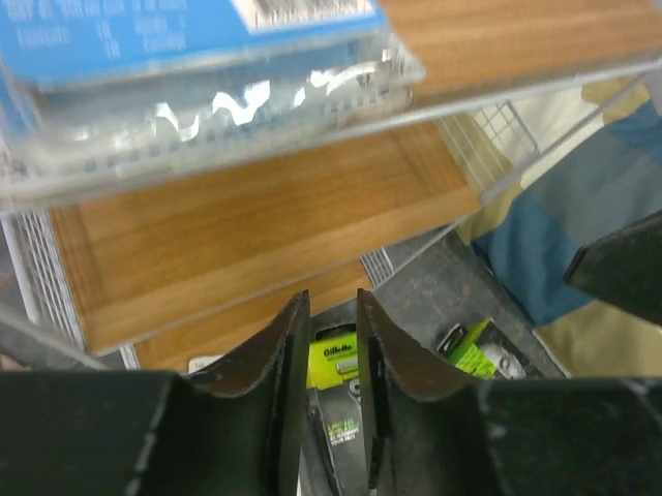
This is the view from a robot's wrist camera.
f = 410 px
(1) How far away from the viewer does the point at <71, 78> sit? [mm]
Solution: Close to 72 mm.
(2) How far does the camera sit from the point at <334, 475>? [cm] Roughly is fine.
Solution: 41 cm from the camera.
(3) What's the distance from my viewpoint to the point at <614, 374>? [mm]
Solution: 523 mm from the camera.
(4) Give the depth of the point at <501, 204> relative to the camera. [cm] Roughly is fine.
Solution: It's about 53 cm away.
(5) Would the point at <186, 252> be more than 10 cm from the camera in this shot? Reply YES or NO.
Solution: YES.
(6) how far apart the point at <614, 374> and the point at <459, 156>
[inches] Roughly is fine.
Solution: About 16 in apart.
